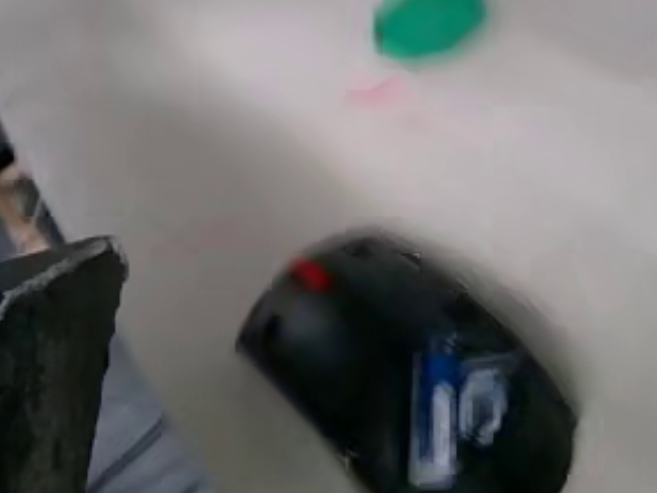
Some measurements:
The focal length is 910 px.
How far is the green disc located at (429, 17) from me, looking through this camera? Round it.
34 centimetres
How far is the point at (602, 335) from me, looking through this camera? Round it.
24 centimetres
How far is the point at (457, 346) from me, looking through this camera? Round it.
23 centimetres
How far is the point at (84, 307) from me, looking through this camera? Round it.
9 centimetres
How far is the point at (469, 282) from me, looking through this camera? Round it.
27 centimetres
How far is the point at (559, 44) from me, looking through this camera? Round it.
30 centimetres
